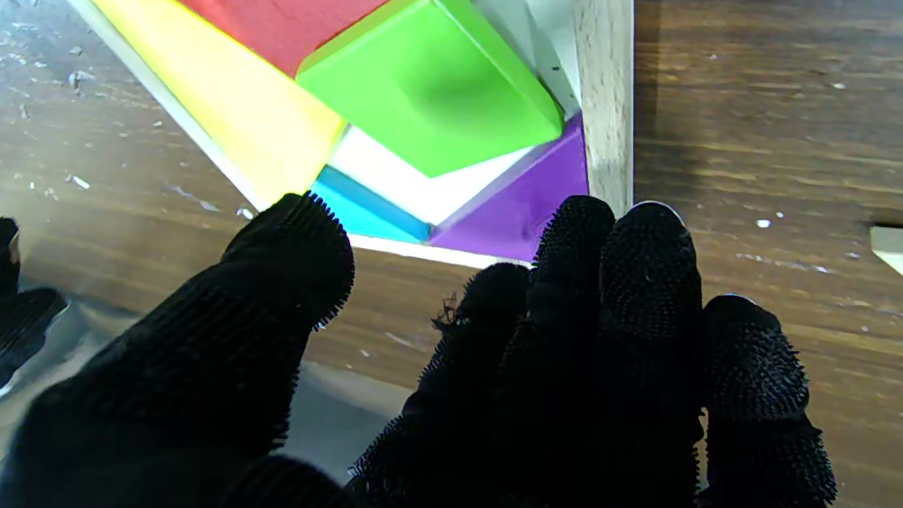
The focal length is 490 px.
From the camera's view, which side of the yellow triangle @ (272, 128) should you push, right or left, to slide it away from the green square? Answer: Right.
To swap the places of the yellow triangle @ (272, 128) and the green square, which way in the image must the yellow triangle @ (272, 128) move, right or left? Answer: Right.
